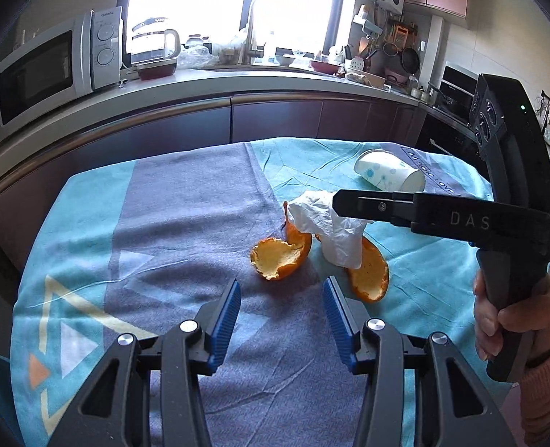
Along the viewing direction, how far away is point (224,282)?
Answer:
roughly 6.1 in
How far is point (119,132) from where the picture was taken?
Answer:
roughly 13.7 in
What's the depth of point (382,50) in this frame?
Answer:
roughly 51.0 in
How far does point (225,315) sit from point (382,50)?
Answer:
roughly 84.0 in
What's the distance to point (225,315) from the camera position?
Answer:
roughly 3.5 in
